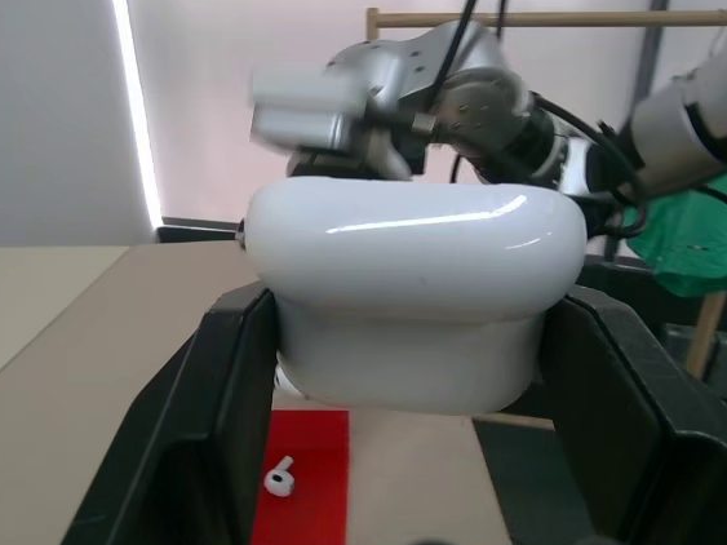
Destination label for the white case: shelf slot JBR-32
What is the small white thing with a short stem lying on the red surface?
It looks like a wireless earbud.
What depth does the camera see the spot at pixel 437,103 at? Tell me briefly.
It's roughly 272 mm from the lens.
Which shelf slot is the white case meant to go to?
The white case should go to shelf slot JBR-32.
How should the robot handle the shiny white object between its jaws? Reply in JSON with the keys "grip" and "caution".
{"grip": "gentle but steady, with a jaw on each side", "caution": "the glossy surface may be slippery, so move slowly and avoid scratching it"}
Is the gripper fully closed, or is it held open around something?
The gripper is partly open, with its jaws closed around an object.
